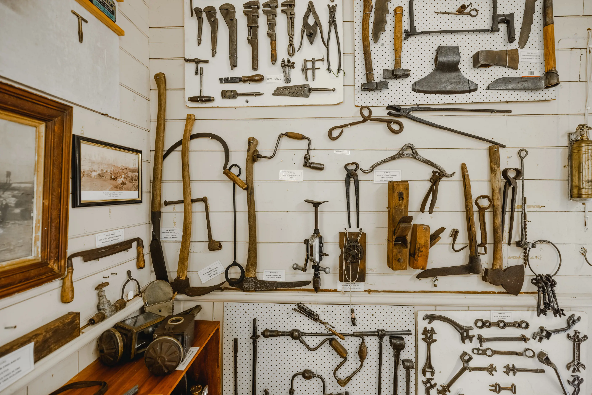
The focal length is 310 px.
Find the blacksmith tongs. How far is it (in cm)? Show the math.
Location: (408, 110)
Edge pixels: (386, 109), (505, 145)
Span in pixels = √((505 − 386)² + (145 − 109)²) = 124 px
True span ≈ 51.7 cm
Distance from the camera = focal length × true span / span in pixels = 310 × 51.7 / 124 = 129.2 cm
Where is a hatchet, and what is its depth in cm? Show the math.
Location: (497, 266)
Edge pixels: (491, 146), (508, 292)
Span in pixels = √((508 − 491)² + (292 − 146)²) = 147 px
True span ≈ 59.9 cm
Distance from the camera = focal length × true span / span in pixels = 310 × 59.9 / 147 = 126.3 cm
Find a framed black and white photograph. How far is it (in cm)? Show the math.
Location: (105, 173)
Edge pixels: (72, 160), (141, 189)
Span in pixels = √((141 − 72)² + (189 − 160)²) = 75 px
True span ≈ 26.7 cm
Distance from the camera = focal length × true span / span in pixels = 310 × 26.7 / 75 = 110.4 cm
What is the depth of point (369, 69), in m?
1.262
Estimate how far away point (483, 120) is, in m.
1.276
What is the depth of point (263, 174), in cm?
132.7
